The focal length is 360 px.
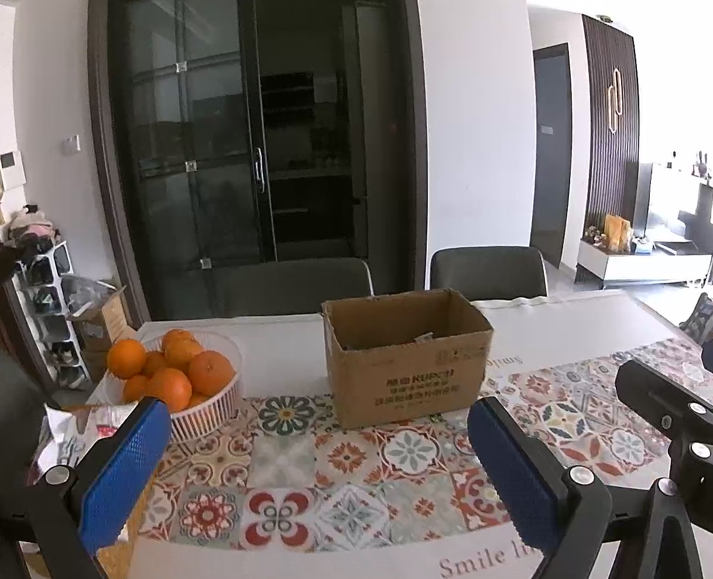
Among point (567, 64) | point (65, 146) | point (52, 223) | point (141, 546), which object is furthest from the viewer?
point (567, 64)

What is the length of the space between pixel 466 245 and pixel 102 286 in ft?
6.08

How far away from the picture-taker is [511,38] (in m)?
1.32

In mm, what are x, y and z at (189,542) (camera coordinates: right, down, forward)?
(-198, 315, 328)

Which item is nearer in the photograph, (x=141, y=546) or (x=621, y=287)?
(x=141, y=546)

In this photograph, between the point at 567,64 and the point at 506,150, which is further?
the point at 567,64

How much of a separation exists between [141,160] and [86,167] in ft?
0.98

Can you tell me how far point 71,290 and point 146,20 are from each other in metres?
1.44

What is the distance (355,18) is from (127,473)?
1966mm

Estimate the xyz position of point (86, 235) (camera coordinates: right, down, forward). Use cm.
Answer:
(-139.0, -29.4, 147.6)

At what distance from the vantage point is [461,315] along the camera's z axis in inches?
23.70

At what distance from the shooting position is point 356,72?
1564 millimetres

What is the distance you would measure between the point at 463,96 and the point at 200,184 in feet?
4.31

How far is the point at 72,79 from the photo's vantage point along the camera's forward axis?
113.4cm

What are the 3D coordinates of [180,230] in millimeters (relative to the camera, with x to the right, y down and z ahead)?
(-891, -308, 1660)

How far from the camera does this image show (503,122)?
4.933 ft

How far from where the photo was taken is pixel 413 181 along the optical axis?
5.343 feet

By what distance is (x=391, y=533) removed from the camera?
0.36 m

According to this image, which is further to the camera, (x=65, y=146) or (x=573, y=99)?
(x=573, y=99)

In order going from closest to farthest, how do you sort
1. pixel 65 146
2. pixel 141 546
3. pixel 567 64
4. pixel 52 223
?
pixel 141 546 < pixel 65 146 < pixel 52 223 < pixel 567 64

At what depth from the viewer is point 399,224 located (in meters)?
1.89

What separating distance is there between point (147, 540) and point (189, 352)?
0.30m

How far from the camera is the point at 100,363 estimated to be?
5.159 ft
